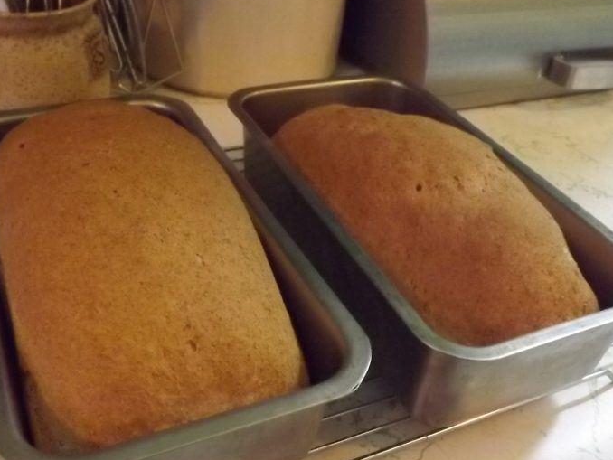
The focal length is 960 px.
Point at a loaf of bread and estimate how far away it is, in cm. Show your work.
Position in the image: (130, 279)
Edge pixels: (55, 109), (196, 418)
Apparent span = √((196 - 55)² + (418 - 109)²) = 340 px
Real span ≈ 16.7 cm
Depth = focal length · real span / apparent span = 960 · 16.7 / 340 = 47.2 cm
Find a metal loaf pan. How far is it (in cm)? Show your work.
Position in the image: (381, 304)
Edge pixels: (229, 103), (589, 370)
Apparent span = √((589 - 229)² + (370 - 103)²) = 448 px
Real span ≈ 23.7 cm
Depth = focal length · real span / apparent span = 960 · 23.7 / 448 = 50.8 cm
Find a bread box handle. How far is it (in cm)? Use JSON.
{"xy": [603, 68], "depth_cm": 77.8}
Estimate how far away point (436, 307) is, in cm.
51.5
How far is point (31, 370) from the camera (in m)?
0.459
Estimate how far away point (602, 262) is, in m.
0.544
